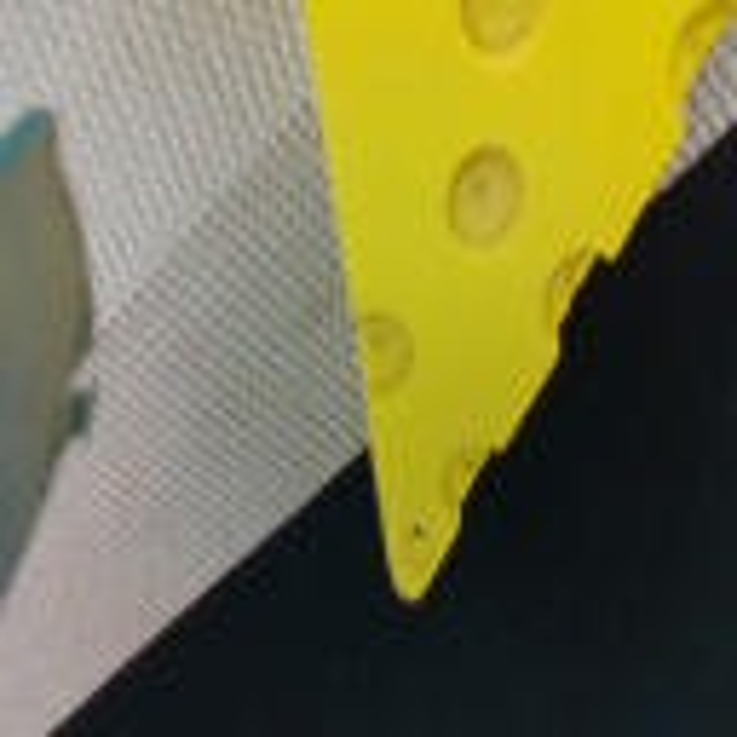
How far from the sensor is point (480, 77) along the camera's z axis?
0.075 m

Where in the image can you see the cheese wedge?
(503,204)
